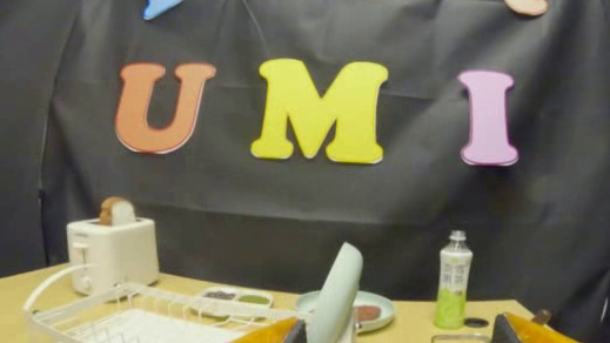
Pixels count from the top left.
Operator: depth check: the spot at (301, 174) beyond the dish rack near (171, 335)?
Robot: yes
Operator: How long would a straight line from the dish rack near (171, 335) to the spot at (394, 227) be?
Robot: About 660 millimetres apart.
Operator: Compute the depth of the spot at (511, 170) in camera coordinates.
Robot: I'd estimate 950 millimetres.
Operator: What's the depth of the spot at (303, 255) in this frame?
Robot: Its depth is about 1002 millimetres.
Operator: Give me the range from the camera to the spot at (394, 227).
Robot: 978 millimetres, roughly.
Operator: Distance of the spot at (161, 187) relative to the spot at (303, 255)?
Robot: I get 475 millimetres.
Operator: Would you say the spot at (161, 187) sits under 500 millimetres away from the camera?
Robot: no
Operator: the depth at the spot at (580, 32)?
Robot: Roughly 923 millimetres.
